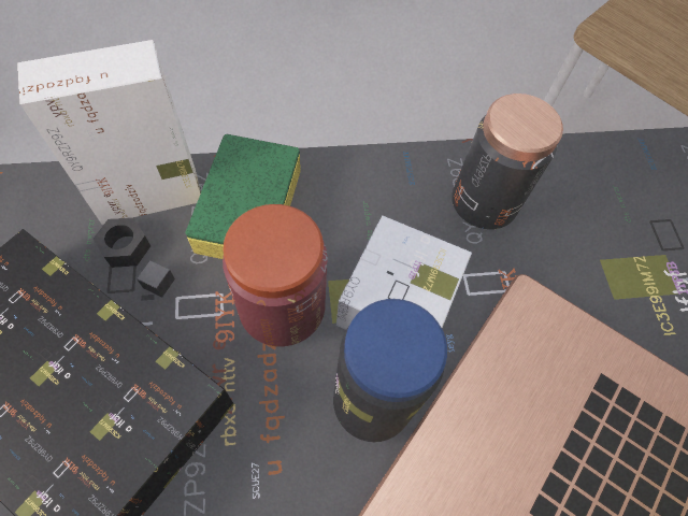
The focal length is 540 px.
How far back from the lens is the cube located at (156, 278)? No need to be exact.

46 centimetres.

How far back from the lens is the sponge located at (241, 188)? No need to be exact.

48 centimetres.

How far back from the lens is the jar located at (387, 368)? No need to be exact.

30 centimetres.

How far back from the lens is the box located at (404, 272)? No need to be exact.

43 centimetres.

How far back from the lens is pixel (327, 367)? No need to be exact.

45 centimetres.

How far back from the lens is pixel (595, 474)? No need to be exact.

41 centimetres.

